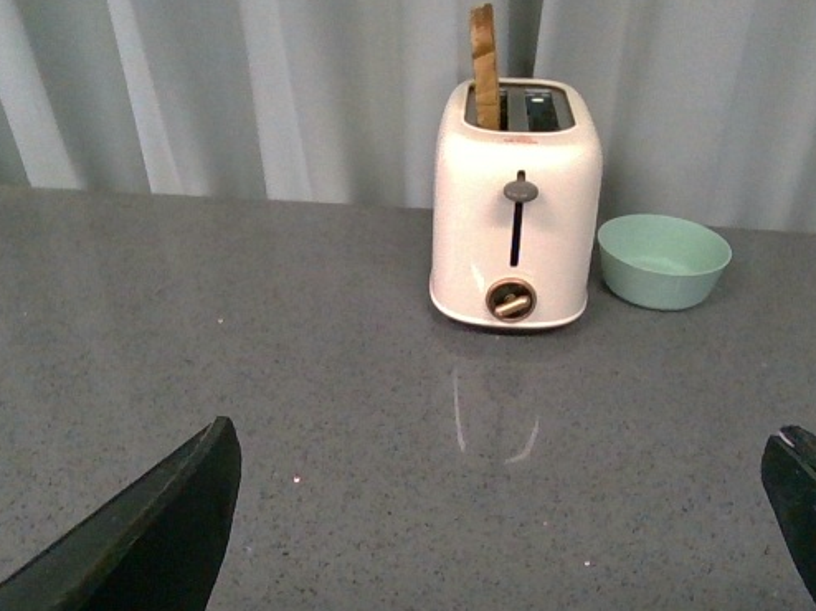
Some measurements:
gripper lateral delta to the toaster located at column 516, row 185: Right 4.7 centimeters.
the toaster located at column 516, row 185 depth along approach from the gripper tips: 36.5 centimeters.
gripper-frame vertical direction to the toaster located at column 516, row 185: Down.
